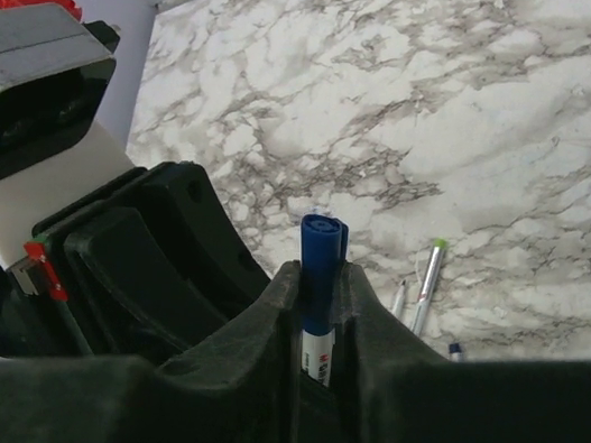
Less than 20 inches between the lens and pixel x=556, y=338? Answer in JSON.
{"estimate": true}
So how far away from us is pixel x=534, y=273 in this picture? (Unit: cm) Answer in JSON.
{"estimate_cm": 36}
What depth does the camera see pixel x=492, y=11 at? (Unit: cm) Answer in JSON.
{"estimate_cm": 43}
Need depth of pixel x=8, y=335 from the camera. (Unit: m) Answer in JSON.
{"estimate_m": 0.19}
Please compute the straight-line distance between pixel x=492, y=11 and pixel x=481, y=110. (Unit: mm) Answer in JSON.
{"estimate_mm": 98}
